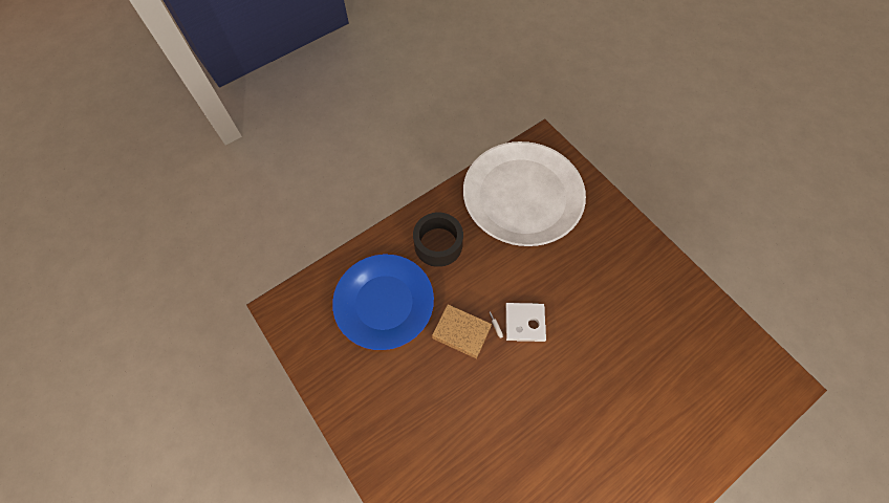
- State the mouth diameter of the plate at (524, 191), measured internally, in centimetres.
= 25
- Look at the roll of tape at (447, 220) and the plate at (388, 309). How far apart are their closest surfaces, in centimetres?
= 2
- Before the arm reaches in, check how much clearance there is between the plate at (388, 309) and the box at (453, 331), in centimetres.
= 2
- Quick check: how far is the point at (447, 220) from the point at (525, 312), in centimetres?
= 24
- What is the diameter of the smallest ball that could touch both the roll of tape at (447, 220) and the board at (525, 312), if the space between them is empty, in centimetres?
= 14
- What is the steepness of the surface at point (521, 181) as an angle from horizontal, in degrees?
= 0
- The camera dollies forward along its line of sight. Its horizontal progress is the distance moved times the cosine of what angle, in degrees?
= 65
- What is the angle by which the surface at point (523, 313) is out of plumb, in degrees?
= 89
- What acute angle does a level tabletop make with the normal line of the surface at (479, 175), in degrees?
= 66
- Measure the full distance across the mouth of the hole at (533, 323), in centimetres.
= 2
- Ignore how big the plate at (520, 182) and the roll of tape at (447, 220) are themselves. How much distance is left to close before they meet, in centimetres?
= 4
